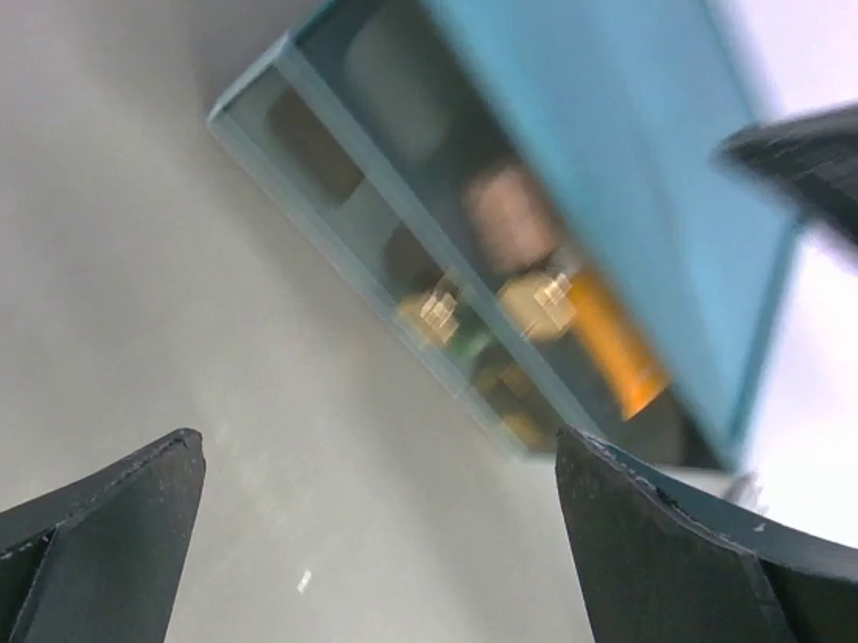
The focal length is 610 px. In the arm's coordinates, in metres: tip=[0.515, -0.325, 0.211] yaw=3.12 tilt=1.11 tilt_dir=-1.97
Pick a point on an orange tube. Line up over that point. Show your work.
Orange tube: at (608, 334)
Going straight down, the gripper lands at: (151, 436)
Error right in the image ≈ 0.197 m
Error up in the image ≈ 0.054 m
Image right, in the arm's axes = (cos(yaw), sin(yaw)) = (cos(3.12), sin(3.12)) = (-1.000, 0.022)
Image up, in the arm's axes = (-sin(yaw), cos(yaw)) = (-0.022, -1.000)
Move = error right · image right + error up · image up = 0.197 · (-1.000, 0.022) + 0.054 · (-0.022, -1.000) = (-0.198, -0.050) m
New position = tip + move = (0.515, -0.325) + (-0.198, -0.050) = (0.317, -0.375) m
Distance to move = √((-0.198)² + (-0.050)²) = 0.204 m
Lined up before moving (within 0.02 m)? 0.204 ≥ 0.02, so no
